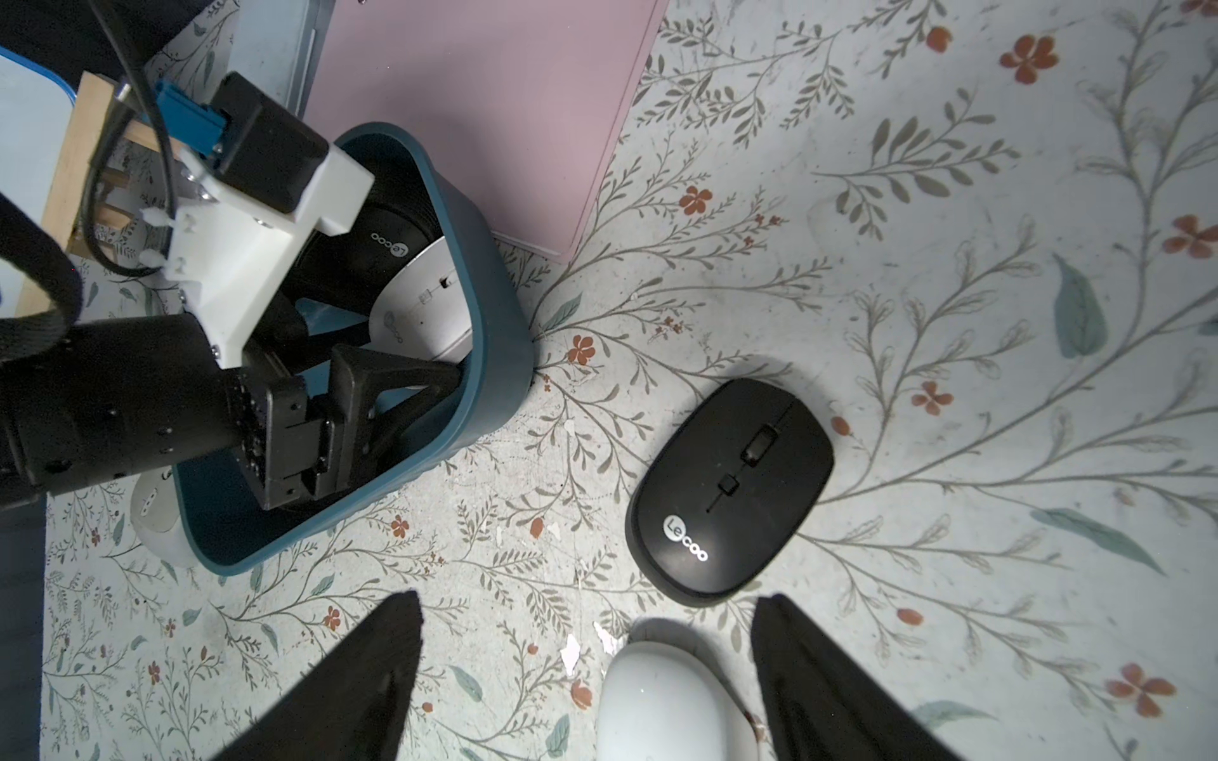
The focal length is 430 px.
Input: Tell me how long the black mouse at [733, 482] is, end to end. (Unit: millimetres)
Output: 93
